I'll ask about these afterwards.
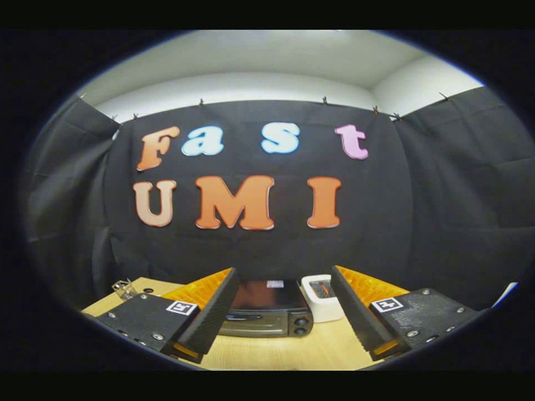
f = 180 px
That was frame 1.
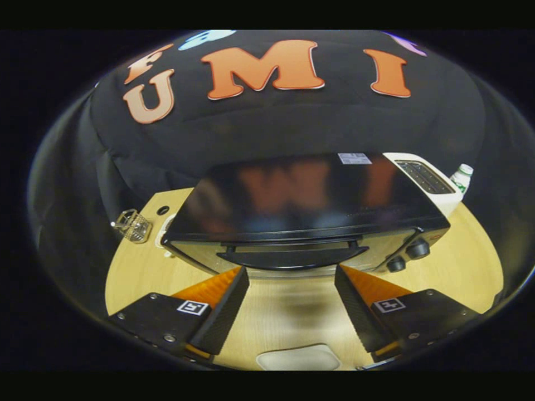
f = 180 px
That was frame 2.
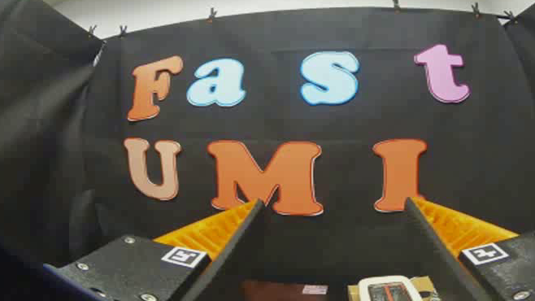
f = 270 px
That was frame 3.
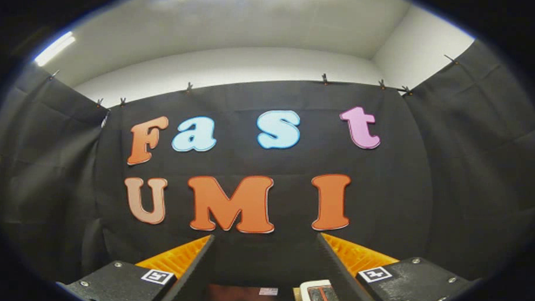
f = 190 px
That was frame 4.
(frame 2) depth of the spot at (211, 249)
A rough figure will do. 19 cm.
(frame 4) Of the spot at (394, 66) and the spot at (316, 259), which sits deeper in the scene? The spot at (394, 66).
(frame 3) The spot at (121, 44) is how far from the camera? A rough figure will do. 117 cm.
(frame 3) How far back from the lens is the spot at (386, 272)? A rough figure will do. 74 cm.
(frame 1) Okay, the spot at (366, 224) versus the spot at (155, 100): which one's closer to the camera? The spot at (366, 224).
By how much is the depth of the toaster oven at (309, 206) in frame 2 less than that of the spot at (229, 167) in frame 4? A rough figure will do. 66 cm.
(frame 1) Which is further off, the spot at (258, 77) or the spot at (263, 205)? The spot at (258, 77).
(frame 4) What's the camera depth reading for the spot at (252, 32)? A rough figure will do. 175 cm.
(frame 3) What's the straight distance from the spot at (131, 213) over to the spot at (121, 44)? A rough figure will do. 94 cm.
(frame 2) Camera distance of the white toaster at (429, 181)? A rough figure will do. 26 cm.
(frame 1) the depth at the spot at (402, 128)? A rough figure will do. 92 cm.
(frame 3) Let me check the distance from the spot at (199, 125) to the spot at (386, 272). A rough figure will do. 87 cm.
